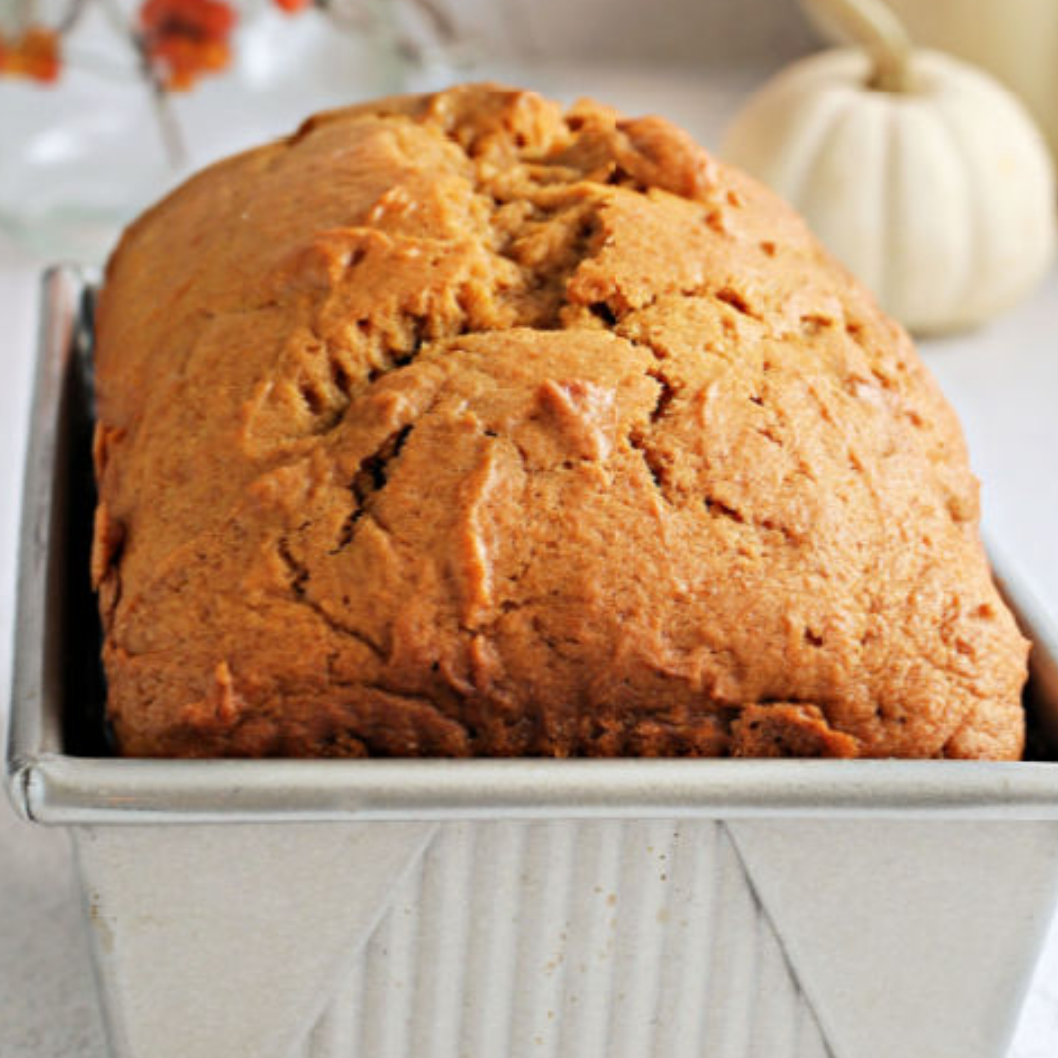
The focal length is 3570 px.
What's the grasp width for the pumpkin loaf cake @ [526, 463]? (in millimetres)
About 107 millimetres across.

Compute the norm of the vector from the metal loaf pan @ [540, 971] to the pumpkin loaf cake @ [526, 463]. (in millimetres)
About 59 millimetres.

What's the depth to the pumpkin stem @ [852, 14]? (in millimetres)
About 706 millimetres from the camera.

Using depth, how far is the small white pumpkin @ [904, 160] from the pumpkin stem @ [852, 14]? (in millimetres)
Approximately 32 millimetres.

